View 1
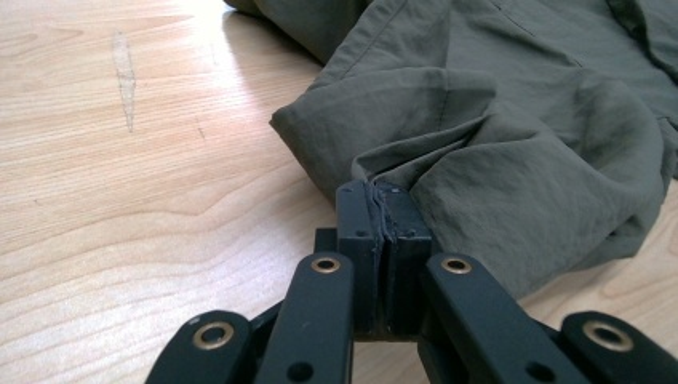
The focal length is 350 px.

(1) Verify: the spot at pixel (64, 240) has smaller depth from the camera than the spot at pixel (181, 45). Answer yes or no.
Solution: Yes
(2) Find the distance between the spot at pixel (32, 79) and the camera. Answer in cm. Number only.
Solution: 20.9
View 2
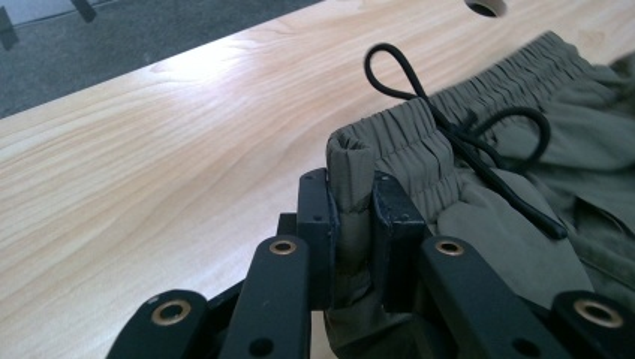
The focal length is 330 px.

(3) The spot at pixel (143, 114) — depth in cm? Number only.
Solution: 24.5
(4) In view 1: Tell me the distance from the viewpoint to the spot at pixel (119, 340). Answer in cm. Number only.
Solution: 14.3
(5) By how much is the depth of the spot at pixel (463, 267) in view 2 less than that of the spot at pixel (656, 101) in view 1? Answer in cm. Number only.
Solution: 19.5
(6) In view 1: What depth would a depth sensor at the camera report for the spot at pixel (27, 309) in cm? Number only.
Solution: 14.5
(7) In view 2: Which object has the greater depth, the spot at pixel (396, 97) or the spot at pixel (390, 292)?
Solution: spot at pixel (396, 97)
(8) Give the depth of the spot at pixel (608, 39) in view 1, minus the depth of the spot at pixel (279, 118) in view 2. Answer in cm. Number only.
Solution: 4.5
